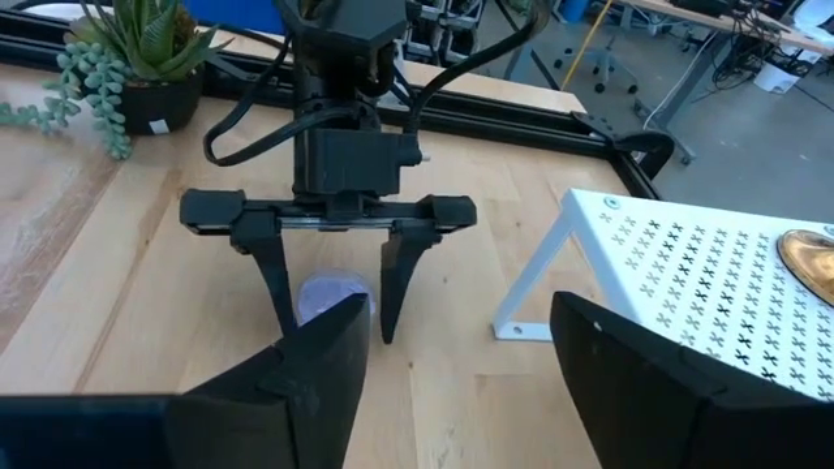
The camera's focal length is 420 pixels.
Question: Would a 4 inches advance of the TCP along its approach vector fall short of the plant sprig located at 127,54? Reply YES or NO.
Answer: YES

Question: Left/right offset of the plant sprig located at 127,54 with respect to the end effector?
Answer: Left 9.2 inches

